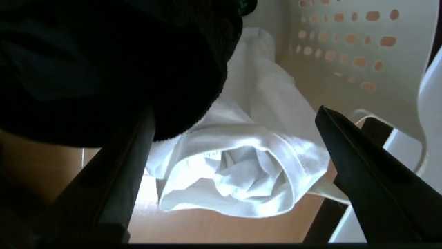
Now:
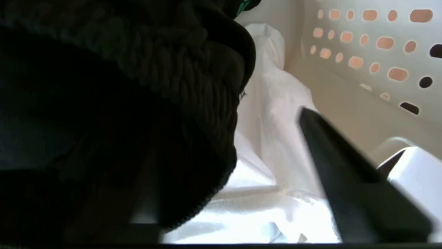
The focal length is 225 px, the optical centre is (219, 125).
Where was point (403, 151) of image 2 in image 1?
[364, 119]
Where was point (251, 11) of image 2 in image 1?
[247, 16]
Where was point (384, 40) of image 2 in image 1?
[350, 37]
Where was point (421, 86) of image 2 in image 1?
[375, 68]
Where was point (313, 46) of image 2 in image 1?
[299, 46]
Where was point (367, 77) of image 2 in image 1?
[338, 66]
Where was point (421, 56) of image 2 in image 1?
[375, 47]
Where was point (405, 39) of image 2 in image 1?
[364, 35]
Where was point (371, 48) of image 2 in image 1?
[341, 44]
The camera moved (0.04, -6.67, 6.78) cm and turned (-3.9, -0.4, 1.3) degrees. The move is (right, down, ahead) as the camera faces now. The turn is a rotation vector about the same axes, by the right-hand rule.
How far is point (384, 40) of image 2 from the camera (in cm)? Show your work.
Match in image 1: (350, 37)
Lens distortion: small
Corrected for the turn = (350, 37) rotated by (3.9, 0.4, -1.3) degrees = (354, 15)
Parallax in x = 354 − 384 = -30 px
Pixels from centre = 354 − 219 = 135 px
Depth = (focal length × move right − pixels from centre × move ahead) ÷ parallax = (225 × 0.04 − 135 × 6.78) ÷ (-30) = (9 − 915.3) ÷ (-30) = -906.3 ÷ (-30) = 30.2 cm
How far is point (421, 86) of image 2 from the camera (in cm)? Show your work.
Match in image 1: (375, 68)
Lens distortion: small
Corrected for the turn = (375, 68) rotated by (3.9, 0.4, -1.3) degrees = (379, 47)
Parallax in x = 379 − 421 = -42 px
Pixels from centre = 379 − 219 = 160 px
Depth = (focal length × move right − pixels from centre × move ahead) ÷ parallax = (225 × 0.04 − 160 × 6.78) ÷ (-42) = (9 − 1084.8) ÷ (-42) = -1075.8 ÷ (-42) = 25.6 cm
